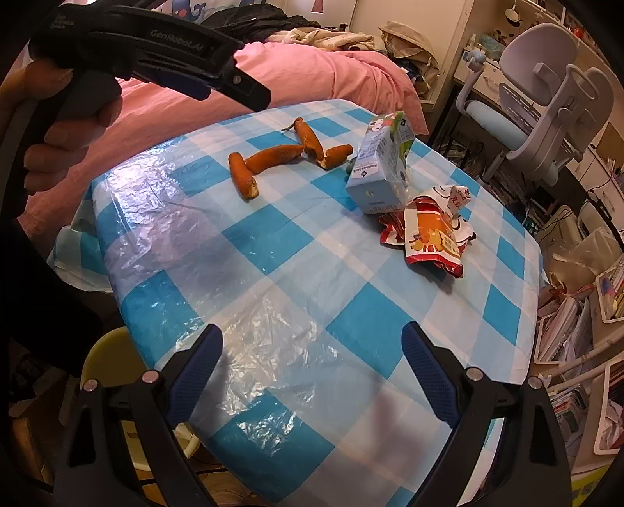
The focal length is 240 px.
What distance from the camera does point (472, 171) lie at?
1148 millimetres

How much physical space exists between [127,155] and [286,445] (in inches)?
14.34

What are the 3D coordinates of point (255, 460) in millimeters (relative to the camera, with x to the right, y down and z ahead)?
(-32, 111, 98)

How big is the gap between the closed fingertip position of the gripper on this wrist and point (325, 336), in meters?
0.028

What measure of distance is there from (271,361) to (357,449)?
0.078 meters

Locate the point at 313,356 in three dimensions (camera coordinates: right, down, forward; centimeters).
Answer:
(0.1, 5.9, 14.4)

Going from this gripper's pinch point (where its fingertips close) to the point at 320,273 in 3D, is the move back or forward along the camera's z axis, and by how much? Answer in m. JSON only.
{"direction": "forward", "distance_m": 0.053}

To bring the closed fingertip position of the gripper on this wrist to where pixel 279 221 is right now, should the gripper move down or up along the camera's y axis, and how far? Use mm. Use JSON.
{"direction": "up", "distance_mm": 72}

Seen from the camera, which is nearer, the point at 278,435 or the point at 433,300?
the point at 278,435

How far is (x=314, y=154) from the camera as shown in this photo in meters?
0.262

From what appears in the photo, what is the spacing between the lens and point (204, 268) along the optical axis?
0.538 feet

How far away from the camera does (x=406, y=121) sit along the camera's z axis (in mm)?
227

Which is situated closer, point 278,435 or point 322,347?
point 278,435

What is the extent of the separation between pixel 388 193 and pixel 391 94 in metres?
0.598

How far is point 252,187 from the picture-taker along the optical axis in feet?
0.688

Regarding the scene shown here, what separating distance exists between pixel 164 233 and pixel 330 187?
0.170 meters

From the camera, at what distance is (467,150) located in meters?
1.102

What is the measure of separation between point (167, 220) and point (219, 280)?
0.261 feet

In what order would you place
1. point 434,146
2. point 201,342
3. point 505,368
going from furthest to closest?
point 434,146 → point 505,368 → point 201,342

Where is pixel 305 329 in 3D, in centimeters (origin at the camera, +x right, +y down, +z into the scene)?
(-0.4, 4.4, 15.4)

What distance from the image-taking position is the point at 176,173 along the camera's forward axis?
21.7 cm

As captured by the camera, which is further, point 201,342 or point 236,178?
point 236,178

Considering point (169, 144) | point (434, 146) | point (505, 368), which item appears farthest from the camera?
point (434, 146)

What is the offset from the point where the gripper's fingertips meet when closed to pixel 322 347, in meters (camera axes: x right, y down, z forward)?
(0.006, 0.018, 0.019)

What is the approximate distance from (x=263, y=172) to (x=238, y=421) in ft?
0.745

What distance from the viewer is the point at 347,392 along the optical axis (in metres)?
0.133

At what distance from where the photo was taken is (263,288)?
0.541ft
